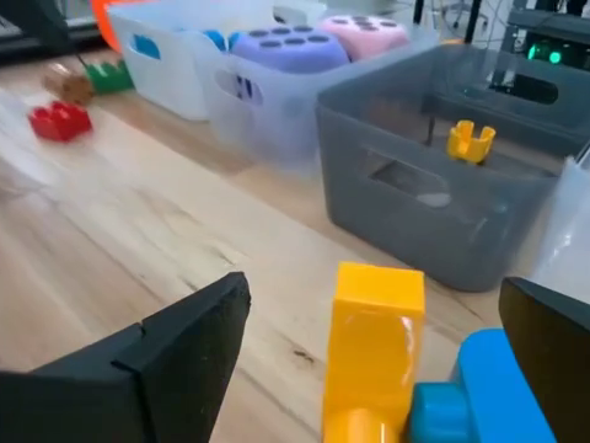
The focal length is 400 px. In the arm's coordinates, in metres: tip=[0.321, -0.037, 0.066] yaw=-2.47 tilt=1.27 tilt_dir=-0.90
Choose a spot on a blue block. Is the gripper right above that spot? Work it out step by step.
Blue block: at (478, 407)
Where the gripper would land: (364, 385)
Offset right in the image: about 0.041 m
Offset up in the image: about -0.003 m
Image right, in the arm's axes = (cos(yaw), sin(yaw)) = (cos(-2.47), sin(-2.47)) = (-0.783, -0.622)
Image up, in the arm's axes = (-sin(yaw), cos(yaw)) = (0.622, -0.783)
Move = offset right * image right + offset up * image up = 0.041 * (-0.783, -0.622) + (-0.003) * (0.622, -0.783) = (-0.034, -0.023) m
Goal = tip + move = (0.321, -0.037) + (-0.034, -0.023) = (0.287, -0.060) m
Distance to move = sqrt((-0.034)^2 + (-0.023)^2) = 0.041 m
Lined up (within 0.02 m)? 0.041 >= 0.02, so no
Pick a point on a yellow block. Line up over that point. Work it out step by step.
Yellow block: at (380, 293)
Where the gripper would land: (364, 385)
Offset right in the image: about 0.005 m
Offset up in the image: about 0.020 m
Image right, in the arm's axes = (cos(yaw), sin(yaw)) = (cos(-2.47), sin(-2.47)) = (-0.783, -0.622)
Image up, in the arm's axes = (-sin(yaw), cos(yaw)) = (0.622, -0.783)
Move = offset right * image right + offset up * image up = 0.005 * (-0.783, -0.622) + 0.020 * (0.622, -0.783) = (0.009, -0.019) m
Goal = tip + move = (0.321, -0.037) + (0.009, -0.019) = (0.330, -0.056) m
Distance to move = sqrt(0.009^2 + (-0.019)^2) = 0.021 m
Lined up to begin with (within 0.02 m)? 0.021 >= 0.02, so no
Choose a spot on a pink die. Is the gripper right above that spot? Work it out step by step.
Pink die: at (369, 36)
Where the gripper would land: (364, 385)
Offset right in the image: about 0.014 m
Offset up in the image: about 0.288 m
Image right, in the arm's axes = (cos(yaw), sin(yaw)) = (cos(-2.47), sin(-2.47)) = (-0.783, -0.622)
Image up, in the arm's axes = (-sin(yaw), cos(yaw)) = (0.622, -0.783)
Move = offset right * image right + offset up * image up = 0.014 * (-0.783, -0.622) + 0.288 * (0.622, -0.783) = (0.168, -0.234) m
Goal = tip + move = (0.321, -0.037) + (0.168, -0.234) = (0.489, -0.271) m
Distance to move = sqrt(0.168^2 + (-0.234)^2) = 0.288 m
Lined up (within 0.02 m)? 0.288 >= 0.02, so no
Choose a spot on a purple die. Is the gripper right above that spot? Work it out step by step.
Purple die: at (295, 49)
Where the gripper would land: (364, 385)
Offset right in the image: about -0.043 m
Offset up in the image: about 0.224 m
Image right, in the arm's axes = (cos(yaw), sin(yaw)) = (cos(-2.47), sin(-2.47)) = (-0.783, -0.622)
Image up, in the arm's axes = (-sin(yaw), cos(yaw)) = (0.622, -0.783)
Move = offset right * image right + offset up * image up = -0.043 * (-0.783, -0.622) + 0.224 * (0.622, -0.783) = (0.173, -0.149) m
Goal = tip + move = (0.321, -0.037) + (0.173, -0.149) = (0.494, -0.186) m
Distance to move = sqrt(0.173^2 + (-0.149)^2) = 0.228 m
Lined up (within 0.02 m)? 0.228 >= 0.02, so no
